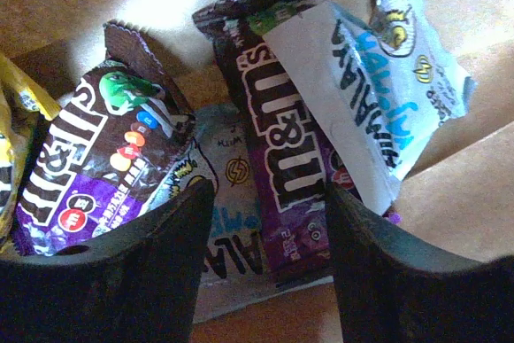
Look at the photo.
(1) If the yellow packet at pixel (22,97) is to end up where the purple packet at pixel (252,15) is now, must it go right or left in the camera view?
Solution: right
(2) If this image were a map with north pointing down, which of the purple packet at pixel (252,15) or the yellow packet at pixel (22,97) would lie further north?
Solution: the yellow packet
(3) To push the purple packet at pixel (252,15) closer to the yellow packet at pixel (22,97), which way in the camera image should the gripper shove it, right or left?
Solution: left
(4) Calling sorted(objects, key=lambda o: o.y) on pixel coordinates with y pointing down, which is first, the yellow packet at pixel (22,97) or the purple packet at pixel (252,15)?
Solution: the purple packet
